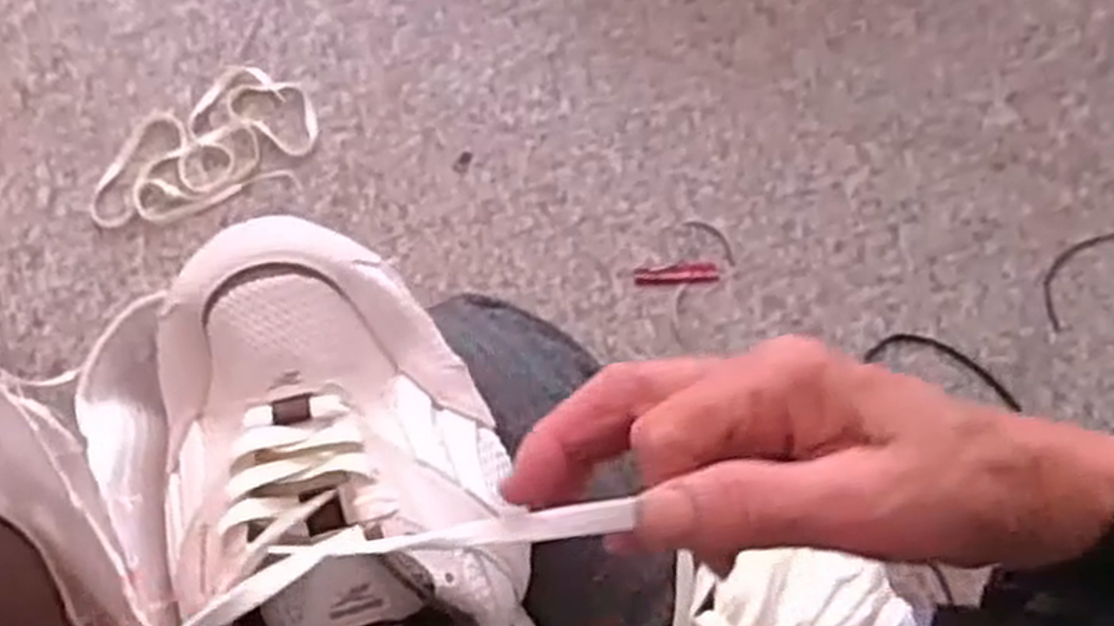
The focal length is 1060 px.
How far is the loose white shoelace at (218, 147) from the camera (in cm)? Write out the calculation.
Edge pixels: (89, 198), (310, 96)
Real size: about 21.9 cm
Size in the image = sqrt((310 - 89)^2 + (198 - 96)^2) = 243 px
Distance from the camera = focal length * real size / size in the image = 1060 * 21.9 / 243 = 95.5 cm
